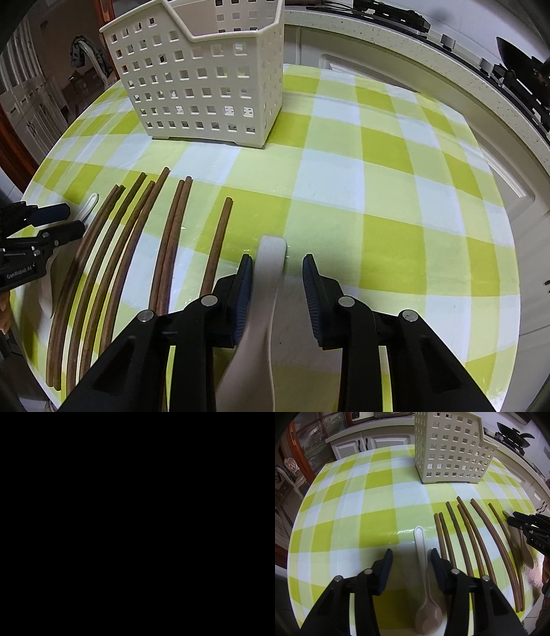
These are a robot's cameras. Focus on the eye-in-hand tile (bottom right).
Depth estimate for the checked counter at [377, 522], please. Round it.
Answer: 15 centimeters.
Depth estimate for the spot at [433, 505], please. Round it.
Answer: 16 centimeters.
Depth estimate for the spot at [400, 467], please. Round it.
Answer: 22 centimeters.
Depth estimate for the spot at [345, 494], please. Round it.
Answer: 18 centimeters.
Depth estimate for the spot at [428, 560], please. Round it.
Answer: 13 centimeters.
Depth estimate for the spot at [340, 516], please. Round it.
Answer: 16 centimeters.
